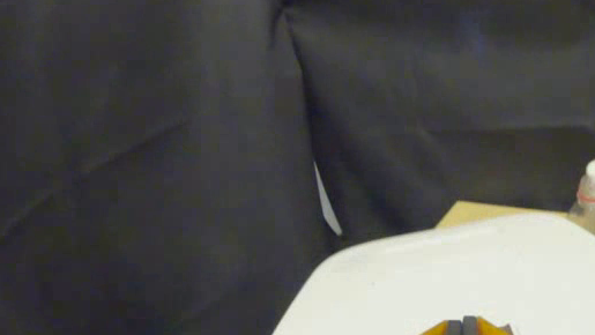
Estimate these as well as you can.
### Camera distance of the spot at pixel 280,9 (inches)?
34.3

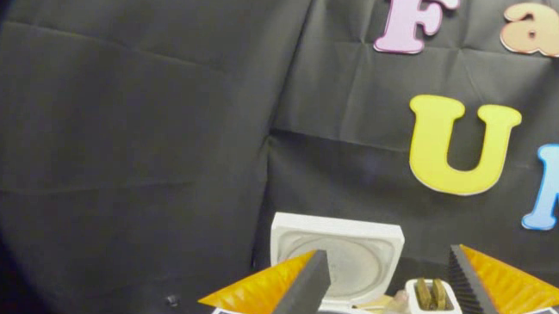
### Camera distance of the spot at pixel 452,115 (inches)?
28.2

